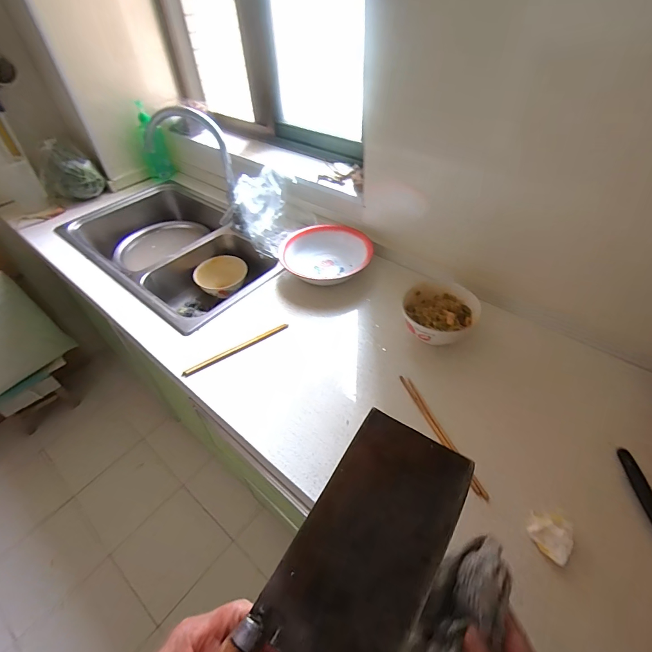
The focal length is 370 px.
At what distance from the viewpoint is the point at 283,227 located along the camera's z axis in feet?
3.63

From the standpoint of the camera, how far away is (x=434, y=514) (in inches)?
12.54

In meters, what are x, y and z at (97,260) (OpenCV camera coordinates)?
(-0.655, -0.187, 1.058)

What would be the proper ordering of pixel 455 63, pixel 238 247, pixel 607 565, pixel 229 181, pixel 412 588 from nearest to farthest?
pixel 412 588 < pixel 607 565 < pixel 229 181 < pixel 238 247 < pixel 455 63

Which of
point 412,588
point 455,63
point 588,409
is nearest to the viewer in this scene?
point 412,588

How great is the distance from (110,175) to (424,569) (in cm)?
161.0

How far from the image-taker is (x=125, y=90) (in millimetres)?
1358

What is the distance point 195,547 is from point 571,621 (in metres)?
1.18

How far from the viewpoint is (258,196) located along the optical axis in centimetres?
101.5

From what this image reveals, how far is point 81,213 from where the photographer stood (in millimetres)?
1281

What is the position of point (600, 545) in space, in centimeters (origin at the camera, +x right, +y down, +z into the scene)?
(37.0, 29.6, 49.7)

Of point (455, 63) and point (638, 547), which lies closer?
point (638, 547)

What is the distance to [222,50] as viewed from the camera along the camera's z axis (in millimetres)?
1303

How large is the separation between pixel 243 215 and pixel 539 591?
98.9 centimetres

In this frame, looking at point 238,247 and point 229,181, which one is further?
point 238,247

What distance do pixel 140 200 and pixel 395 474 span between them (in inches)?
56.63

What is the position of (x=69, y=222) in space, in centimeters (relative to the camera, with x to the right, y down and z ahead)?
(-86.3, -34.8, 124.5)

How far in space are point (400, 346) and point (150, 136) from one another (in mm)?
812

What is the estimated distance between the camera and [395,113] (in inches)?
53.51

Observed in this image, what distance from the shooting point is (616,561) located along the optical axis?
0.48 m

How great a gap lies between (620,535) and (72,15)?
175.1cm

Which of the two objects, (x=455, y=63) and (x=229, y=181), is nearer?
(x=229, y=181)

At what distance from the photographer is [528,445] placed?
621 millimetres
